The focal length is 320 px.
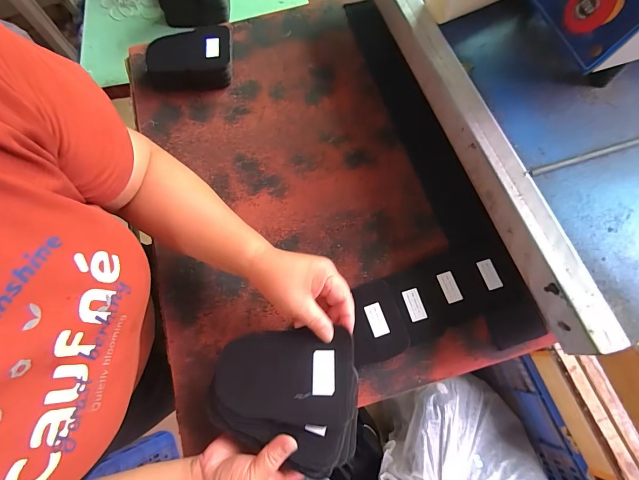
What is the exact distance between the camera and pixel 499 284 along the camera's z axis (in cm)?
44.1

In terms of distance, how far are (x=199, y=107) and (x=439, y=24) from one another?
39.7 centimetres

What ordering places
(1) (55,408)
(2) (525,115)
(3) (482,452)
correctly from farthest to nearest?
(3) (482,452)
(2) (525,115)
(1) (55,408)

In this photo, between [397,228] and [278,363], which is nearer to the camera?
[278,363]

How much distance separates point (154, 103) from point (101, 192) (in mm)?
352

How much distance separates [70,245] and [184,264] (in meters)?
0.244

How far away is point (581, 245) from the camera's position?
334mm

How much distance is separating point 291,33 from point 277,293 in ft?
1.711

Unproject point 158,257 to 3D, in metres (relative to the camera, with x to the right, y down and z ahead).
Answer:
(-0.240, 0.025, 0.481)

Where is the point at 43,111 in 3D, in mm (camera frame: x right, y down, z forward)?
(-185, -86, 217)

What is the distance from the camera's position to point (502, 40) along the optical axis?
43.5 cm

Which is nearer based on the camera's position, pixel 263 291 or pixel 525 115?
pixel 263 291

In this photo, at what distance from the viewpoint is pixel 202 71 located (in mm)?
535

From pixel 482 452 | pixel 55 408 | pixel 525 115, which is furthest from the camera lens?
pixel 482 452

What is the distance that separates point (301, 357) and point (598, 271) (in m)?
0.316

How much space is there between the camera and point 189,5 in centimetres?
67.5

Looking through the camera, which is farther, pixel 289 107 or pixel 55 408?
pixel 289 107

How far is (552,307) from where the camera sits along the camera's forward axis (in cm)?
33.9

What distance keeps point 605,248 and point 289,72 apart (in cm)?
53.0

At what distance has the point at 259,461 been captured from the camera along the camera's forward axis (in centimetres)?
31.1

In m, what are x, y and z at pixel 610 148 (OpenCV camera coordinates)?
(0.329, -0.103, 0.365)

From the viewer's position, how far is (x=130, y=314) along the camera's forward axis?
293mm

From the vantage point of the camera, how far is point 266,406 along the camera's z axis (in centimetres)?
33.1
